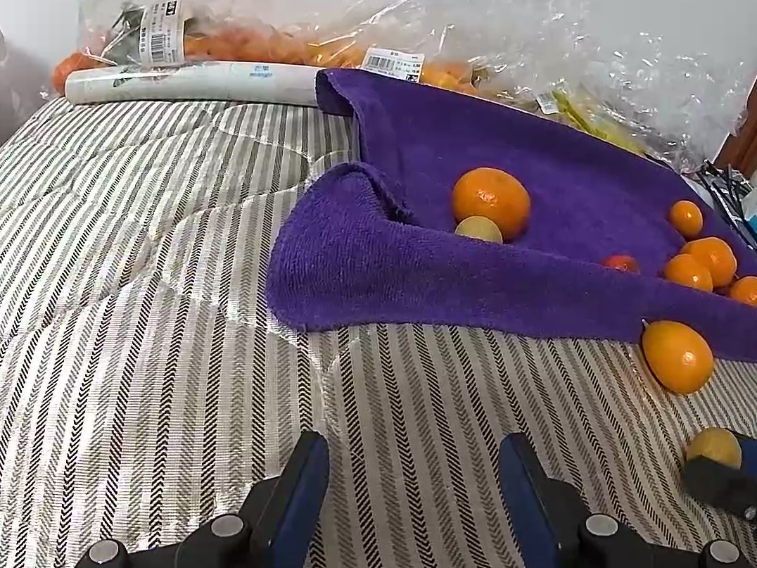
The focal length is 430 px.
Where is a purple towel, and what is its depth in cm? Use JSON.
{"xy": [368, 248], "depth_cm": 15.0}
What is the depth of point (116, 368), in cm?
12.6
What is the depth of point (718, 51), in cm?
43.9
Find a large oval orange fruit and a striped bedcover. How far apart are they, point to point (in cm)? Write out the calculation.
Large oval orange fruit: at (492, 194), depth ≈ 20.6 cm
Striped bedcover: at (78, 369), depth ≈ 12.0 cm
Offset across the image ≈ 17.9 cm
Depth offset = 20.6 − 12.0 = 8.6 cm
Distance = √(offset across the image² + depth offset²) = √(17.9² + 8.6²) = 19.9 cm
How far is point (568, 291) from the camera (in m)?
0.177
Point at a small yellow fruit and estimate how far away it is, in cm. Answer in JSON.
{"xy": [720, 445], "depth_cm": 15.1}
